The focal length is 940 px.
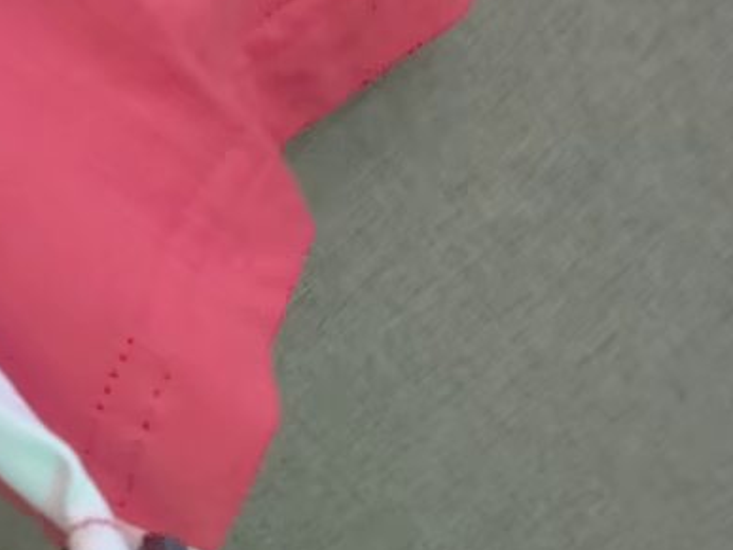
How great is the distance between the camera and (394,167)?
0.708 ft

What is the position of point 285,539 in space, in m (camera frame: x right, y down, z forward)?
(-0.016, 0.058, 0.207)

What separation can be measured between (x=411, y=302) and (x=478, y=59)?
5.2 cm

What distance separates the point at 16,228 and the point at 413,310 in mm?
91

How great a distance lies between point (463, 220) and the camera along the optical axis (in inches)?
8.69

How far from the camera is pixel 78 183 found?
0.562 feet

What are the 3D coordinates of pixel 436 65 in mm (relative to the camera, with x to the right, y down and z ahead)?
(13, -42, 220)

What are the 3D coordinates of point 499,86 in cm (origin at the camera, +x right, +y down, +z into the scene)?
(2.6, -3.8, 22.4)

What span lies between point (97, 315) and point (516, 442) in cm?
10.5

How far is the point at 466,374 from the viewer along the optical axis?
0.723 ft

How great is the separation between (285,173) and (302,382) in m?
0.044

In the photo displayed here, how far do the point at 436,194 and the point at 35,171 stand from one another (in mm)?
89

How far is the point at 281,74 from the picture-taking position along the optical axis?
0.205 metres

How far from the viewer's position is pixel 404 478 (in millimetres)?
215

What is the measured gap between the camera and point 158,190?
7.15 inches

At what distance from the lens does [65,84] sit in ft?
0.574

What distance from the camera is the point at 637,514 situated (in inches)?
9.20
